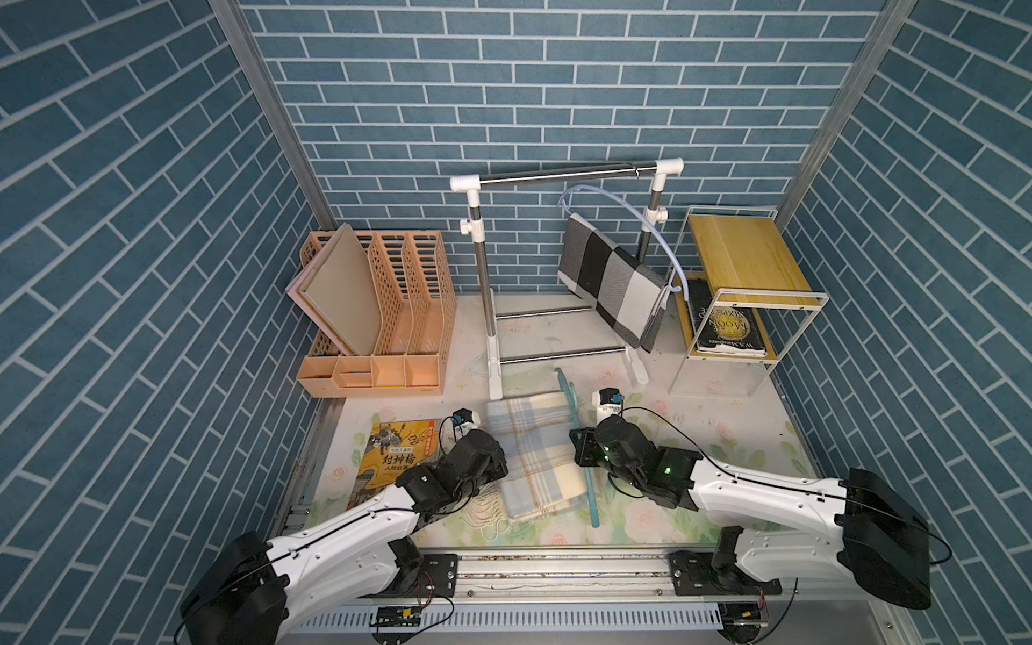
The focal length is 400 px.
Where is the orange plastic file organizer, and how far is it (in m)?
(415, 320), 1.056 m
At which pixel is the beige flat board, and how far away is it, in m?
(345, 298), 1.018 m
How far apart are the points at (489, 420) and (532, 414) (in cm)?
10.1
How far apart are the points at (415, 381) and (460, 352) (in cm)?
13.8
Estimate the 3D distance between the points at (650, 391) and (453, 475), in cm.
58.1
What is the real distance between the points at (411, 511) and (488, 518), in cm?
30.0
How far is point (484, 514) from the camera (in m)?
0.826
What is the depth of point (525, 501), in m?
0.783
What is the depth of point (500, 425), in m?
0.881
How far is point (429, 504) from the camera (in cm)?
57.6
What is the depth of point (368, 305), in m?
1.031
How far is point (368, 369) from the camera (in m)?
0.963
